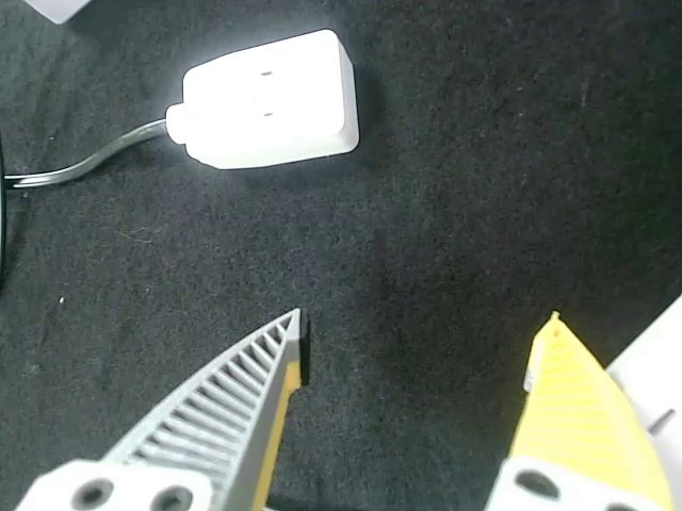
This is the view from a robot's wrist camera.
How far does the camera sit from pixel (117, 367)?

Estimated at 14.7 centimetres.

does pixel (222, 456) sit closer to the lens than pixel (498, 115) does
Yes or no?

yes

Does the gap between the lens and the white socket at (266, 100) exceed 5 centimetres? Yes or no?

yes

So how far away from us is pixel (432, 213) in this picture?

12.0 centimetres, roughly.

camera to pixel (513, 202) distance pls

11.4 centimetres, roughly.

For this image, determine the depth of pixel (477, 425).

Depth: 11.3 centimetres.

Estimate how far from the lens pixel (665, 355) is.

Maybe 9.6 centimetres.

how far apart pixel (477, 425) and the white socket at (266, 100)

roughly 9.2 centimetres

